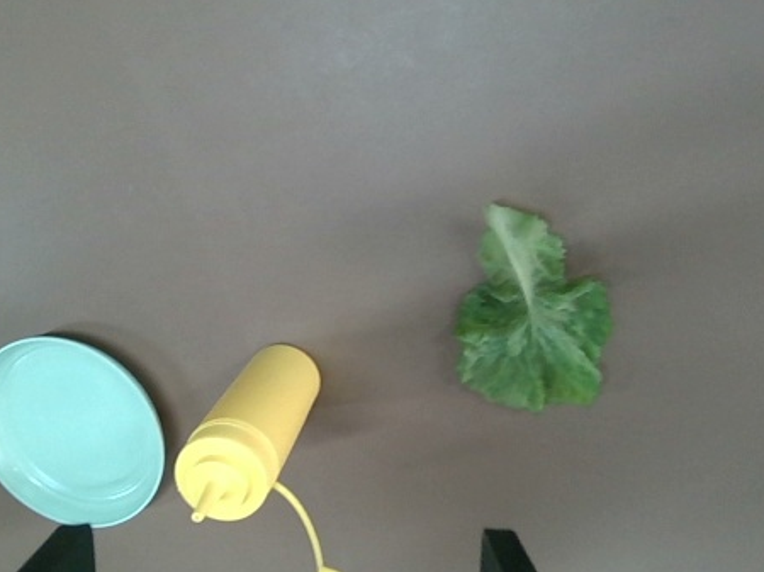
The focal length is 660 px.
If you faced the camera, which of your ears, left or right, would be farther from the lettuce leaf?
right
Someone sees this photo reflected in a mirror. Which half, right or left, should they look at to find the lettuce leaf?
left
